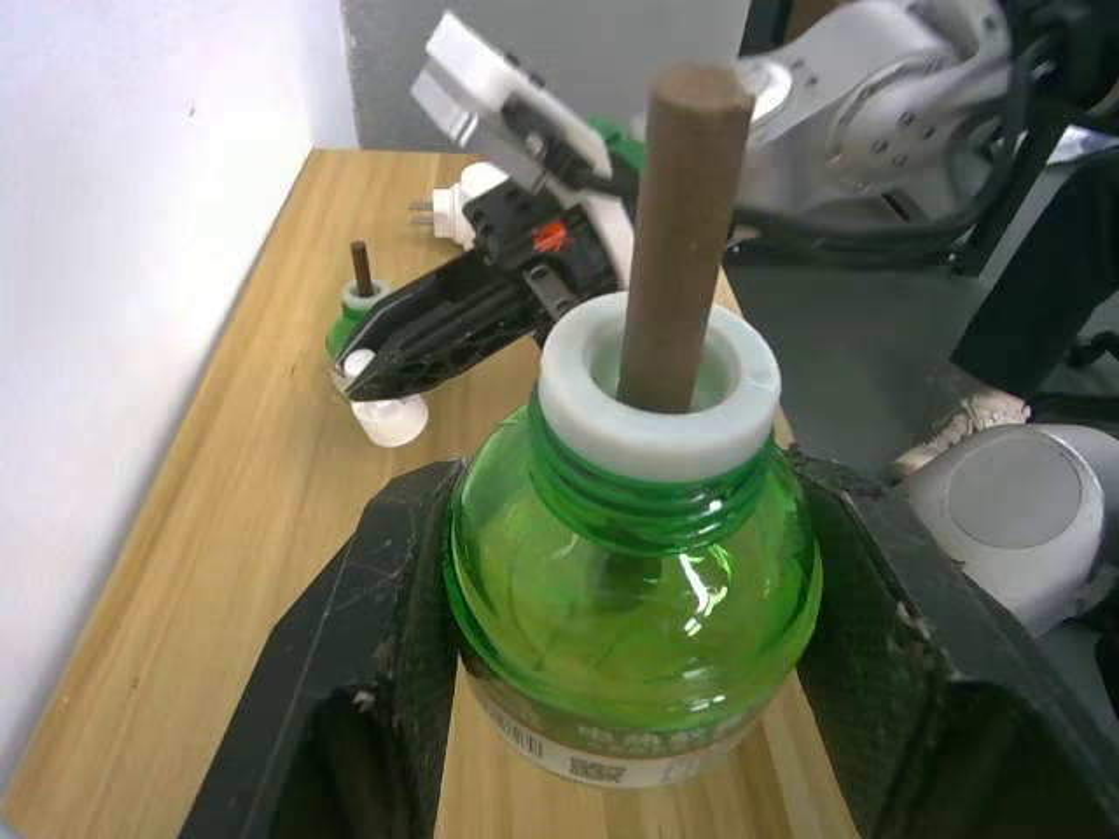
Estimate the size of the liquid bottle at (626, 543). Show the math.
True size ≈ 5.3 cm
Edges: (576, 311), (678, 780)
Apparent size = √((678 - 576)² + (780 - 311)²) = 480 px
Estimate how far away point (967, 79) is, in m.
0.21
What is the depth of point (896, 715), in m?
0.06
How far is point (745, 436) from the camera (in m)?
0.06
